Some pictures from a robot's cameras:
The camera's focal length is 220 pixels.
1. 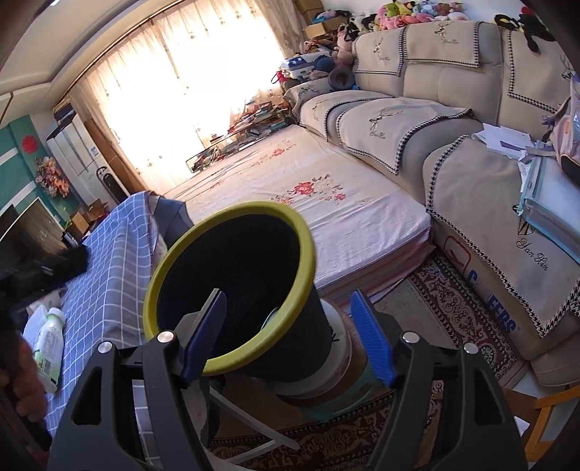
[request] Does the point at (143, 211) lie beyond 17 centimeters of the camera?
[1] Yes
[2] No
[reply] [1]
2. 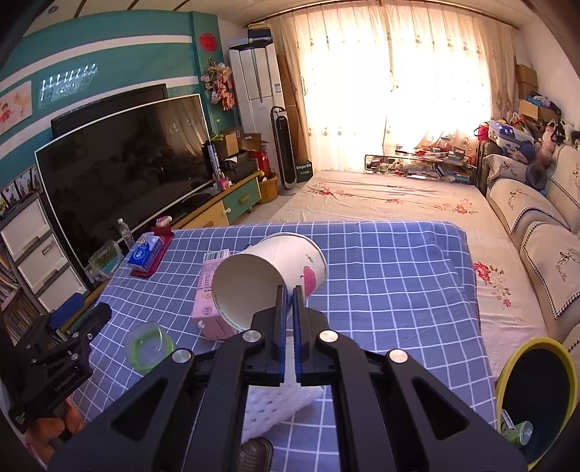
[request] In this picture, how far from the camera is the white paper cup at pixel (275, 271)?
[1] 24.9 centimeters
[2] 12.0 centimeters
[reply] [2]
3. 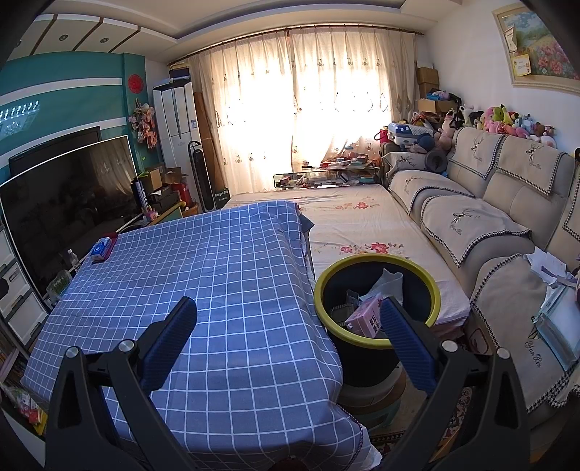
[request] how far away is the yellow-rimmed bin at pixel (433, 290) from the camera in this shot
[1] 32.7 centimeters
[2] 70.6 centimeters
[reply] [1]
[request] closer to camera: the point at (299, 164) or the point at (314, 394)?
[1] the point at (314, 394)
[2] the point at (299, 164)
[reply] [1]
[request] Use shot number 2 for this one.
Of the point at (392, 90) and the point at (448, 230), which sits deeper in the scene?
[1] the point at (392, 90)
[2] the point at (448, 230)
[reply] [1]
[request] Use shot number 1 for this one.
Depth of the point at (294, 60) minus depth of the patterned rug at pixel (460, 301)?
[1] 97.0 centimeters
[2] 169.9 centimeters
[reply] [1]
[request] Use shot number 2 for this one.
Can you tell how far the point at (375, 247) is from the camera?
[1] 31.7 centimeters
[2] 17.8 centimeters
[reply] [1]
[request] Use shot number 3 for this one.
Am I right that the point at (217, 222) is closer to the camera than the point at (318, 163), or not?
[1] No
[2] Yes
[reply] [2]
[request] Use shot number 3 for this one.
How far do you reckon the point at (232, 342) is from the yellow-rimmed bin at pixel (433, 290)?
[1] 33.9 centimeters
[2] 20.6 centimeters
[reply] [1]
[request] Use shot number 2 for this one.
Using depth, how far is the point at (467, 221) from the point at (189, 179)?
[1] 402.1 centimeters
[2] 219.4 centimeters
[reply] [2]
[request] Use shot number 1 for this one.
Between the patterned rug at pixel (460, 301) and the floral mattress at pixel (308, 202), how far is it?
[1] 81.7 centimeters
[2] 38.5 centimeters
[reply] [1]
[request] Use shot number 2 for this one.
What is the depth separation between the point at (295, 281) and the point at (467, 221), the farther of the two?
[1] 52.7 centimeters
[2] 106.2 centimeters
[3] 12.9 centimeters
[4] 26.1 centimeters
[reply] [2]
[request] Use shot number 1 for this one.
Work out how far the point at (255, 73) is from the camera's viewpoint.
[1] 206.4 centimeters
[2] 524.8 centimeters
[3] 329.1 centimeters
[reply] [1]
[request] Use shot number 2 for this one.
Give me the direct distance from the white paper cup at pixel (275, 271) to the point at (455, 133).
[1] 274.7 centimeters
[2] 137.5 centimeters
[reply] [1]
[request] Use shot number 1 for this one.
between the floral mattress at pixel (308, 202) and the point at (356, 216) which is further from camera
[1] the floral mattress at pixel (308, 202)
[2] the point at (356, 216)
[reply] [1]
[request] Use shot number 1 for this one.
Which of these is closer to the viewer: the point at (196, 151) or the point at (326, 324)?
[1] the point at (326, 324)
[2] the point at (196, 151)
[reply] [1]
